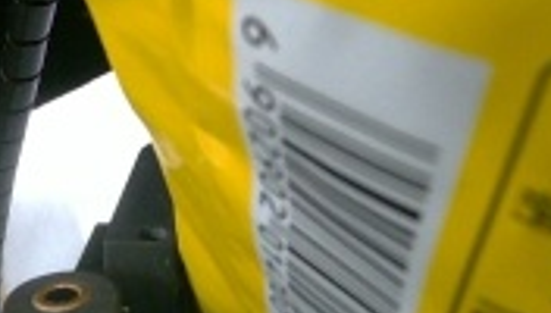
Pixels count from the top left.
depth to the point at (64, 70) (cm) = 39
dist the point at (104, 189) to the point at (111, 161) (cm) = 2
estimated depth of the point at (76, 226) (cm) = 31
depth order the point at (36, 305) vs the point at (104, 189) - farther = point at (104, 189)
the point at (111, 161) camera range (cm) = 34
